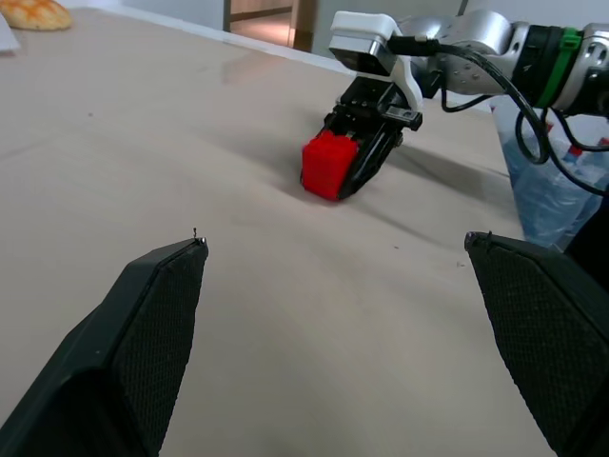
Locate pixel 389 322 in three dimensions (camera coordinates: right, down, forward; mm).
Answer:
(46, 54, 209)

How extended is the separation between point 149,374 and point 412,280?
20.0 cm

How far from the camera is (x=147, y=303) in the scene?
6.6 centimetres

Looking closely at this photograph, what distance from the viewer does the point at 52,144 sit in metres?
0.30

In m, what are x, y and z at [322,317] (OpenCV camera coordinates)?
(0.008, 0.050, 0.203)

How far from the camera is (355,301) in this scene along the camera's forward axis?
0.22m

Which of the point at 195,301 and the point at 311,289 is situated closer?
the point at 195,301

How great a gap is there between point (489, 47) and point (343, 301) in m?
0.25

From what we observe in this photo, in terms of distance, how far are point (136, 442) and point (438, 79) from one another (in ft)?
1.15

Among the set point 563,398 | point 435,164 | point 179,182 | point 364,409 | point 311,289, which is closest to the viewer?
point 563,398

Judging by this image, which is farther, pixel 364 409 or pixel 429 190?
pixel 429 190

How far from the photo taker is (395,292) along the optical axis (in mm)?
229

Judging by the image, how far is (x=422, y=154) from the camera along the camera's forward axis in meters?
0.42

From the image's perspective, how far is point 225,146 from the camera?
0.35 m

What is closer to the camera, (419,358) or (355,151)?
(419,358)

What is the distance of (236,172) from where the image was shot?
0.31 meters

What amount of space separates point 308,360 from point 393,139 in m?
0.21

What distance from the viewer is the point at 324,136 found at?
30.1 centimetres

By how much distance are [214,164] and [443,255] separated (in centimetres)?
19.7

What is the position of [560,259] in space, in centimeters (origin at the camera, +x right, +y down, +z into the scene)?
(5.1, 0.7, 7.4)

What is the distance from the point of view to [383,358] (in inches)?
7.41

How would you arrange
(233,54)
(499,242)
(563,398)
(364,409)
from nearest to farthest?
(563,398)
(499,242)
(364,409)
(233,54)

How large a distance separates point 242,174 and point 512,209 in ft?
0.82
